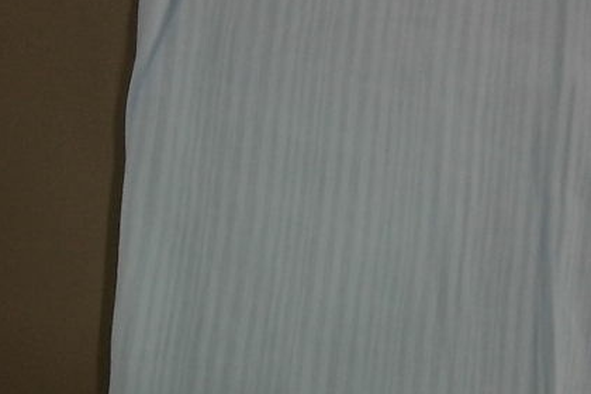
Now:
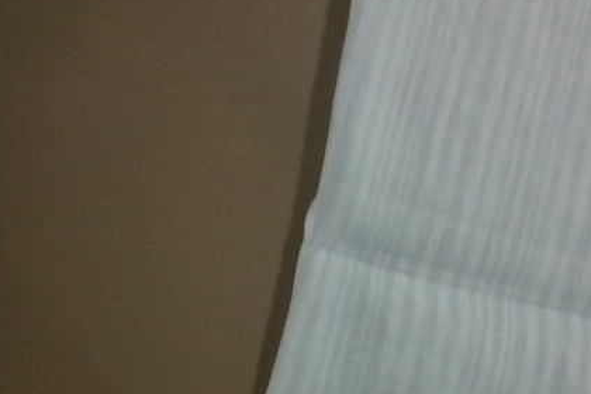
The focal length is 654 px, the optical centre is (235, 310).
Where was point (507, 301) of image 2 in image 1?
out of view
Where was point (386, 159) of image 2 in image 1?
[161, 377]
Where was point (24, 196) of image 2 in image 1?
out of view
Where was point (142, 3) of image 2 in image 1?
out of view
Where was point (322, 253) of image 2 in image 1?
out of view
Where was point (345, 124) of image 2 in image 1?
[125, 354]
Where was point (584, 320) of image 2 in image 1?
out of view
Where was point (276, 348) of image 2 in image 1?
out of view
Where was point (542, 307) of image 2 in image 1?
out of view
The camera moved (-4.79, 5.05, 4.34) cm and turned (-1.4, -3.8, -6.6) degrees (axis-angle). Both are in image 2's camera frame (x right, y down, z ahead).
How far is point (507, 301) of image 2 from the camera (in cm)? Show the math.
Same point in image 1: out of view, so can't triangulate
Estimated depth ≈ 16.2 cm
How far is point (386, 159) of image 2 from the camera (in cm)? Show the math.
Same point in image 1: (161, 377)
Lens distortion: small
Without the rotation = (161, 377) rotated by (1.4, 3.8, 6.6) degrees = (198, 354)
Disparity in y = 354 - 159 = 195 px
Pixels from centre = 354 - 310 = 44 px
Depth = (focal length × move down - pixels from centre × move ahead) / disparity = (654 × 5.05 - 44 × 4.34) / 195 = (3302.7 - 190.96) / 195 = 3111.74 / 195 = 16.0 cm
